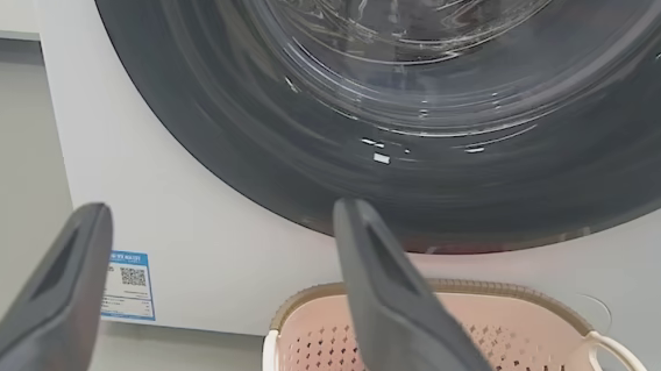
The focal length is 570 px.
**Question:** The washing machine at column 214, row 279 is how far from the camera? Answer in a sentence.
**Answer:** The photo places the washing machine at column 214, row 279 at a depth of 53.8 centimeters.

**Question:** The spot at column 135, row 7 is how far from the camera? Answer in a sentence.
**Answer:** The photo places the spot at column 135, row 7 at a depth of 34.8 centimeters.

**Question:** The spot at column 204, row 70 is how far from the camera? Answer in a sentence.
**Answer:** The photo places the spot at column 204, row 70 at a depth of 38.3 centimeters.

**Question:** The spot at column 288, row 209 is how far from the camera? Answer in a sentence.
**Answer:** The photo places the spot at column 288, row 209 at a depth of 44.3 centimeters.

**Question:** The spot at column 296, row 357 is how far from the camera? Answer in a sentence.
**Answer:** The photo places the spot at column 296, row 357 at a depth of 51.6 centimeters.

**Question:** The spot at column 192, row 8 is how far from the camera? Answer in a sentence.
**Answer:** The photo places the spot at column 192, row 8 at a depth of 36.5 centimeters.

**Question:** What's the z-distance of the spot at column 604, row 163 from the camera? Answer in a sentence.
**Answer:** By my estimate, the spot at column 604, row 163 is 41.7 centimeters from the camera.

**Question:** What is the distance between the camera and the spot at column 640, row 158? Answer in a sentence.
**Answer:** Relative to the camera, the spot at column 640, row 158 sits at a depth of 41.4 centimeters.

